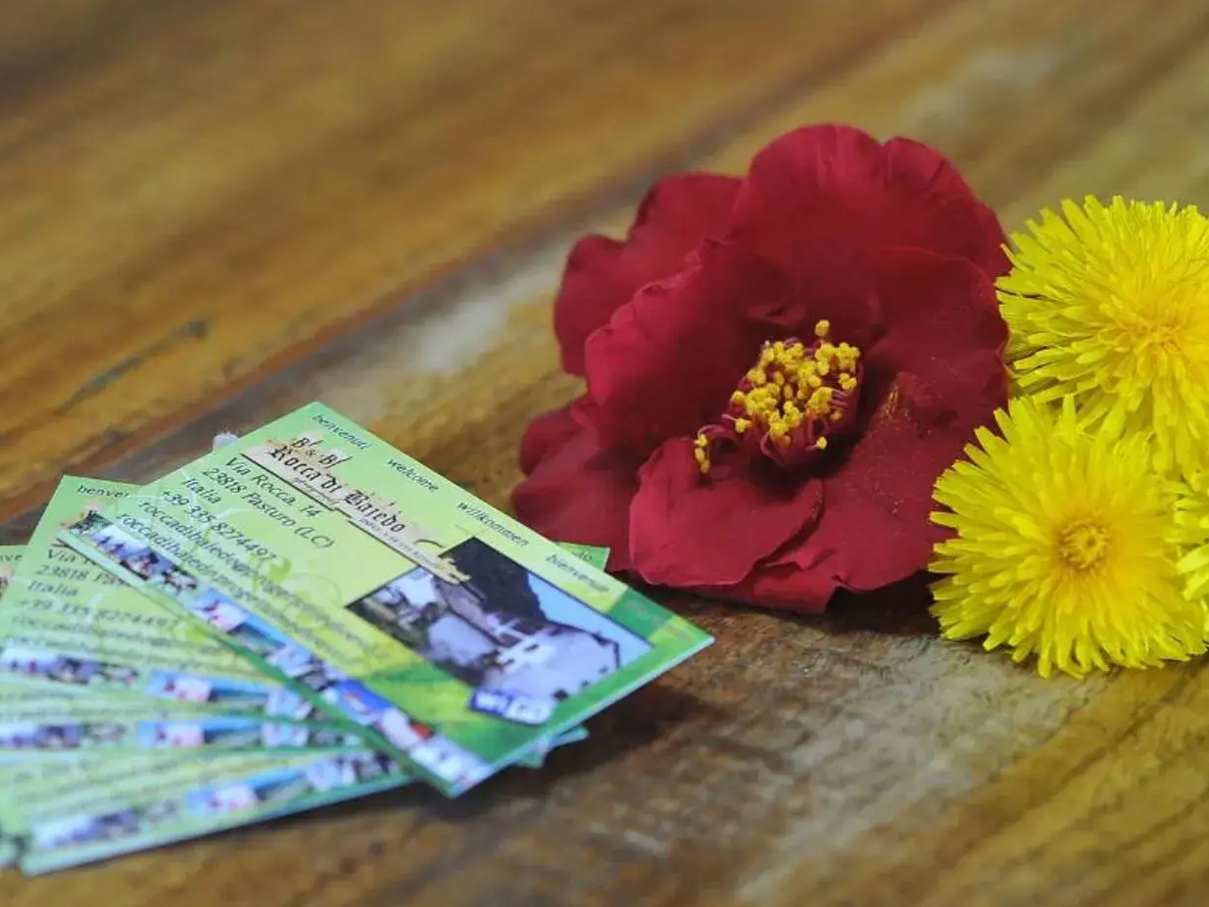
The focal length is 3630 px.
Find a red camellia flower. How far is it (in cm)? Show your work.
Pixel: (774, 370)
Edge pixels: (606, 542), (959, 176)
Apparent size = √((959 - 606)² + (542 - 176)²) = 508 px
Real size ≈ 7.2 cm
Depth = focal length × real size / apparent size = 3630 × 7.2 / 508 = 51.4 cm
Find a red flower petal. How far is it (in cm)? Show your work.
Pixel: (859, 204)
Edge pixels: (742, 190), (1000, 223)
Apparent size = √((1000 - 742)² + (223 - 190)²) = 260 px
Real size ≈ 3.7 cm
Depth = focal length × real size / apparent size = 3630 × 3.7 / 260 = 51.7 cm
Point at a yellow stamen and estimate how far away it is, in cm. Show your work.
Pixel: (790, 400)
Edge pixels: (697, 465), (859, 350)
Apparent size = √((859 - 697)² + (465 - 350)²) = 199 px
Real size ≈ 2.8 cm
Depth = focal length × real size / apparent size = 3630 × 2.8 / 199 = 51.1 cm
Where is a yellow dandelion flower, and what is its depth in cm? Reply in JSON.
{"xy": [1158, 323], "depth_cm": 49.0}
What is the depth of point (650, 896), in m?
0.46
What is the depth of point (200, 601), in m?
0.49
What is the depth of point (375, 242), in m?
0.65
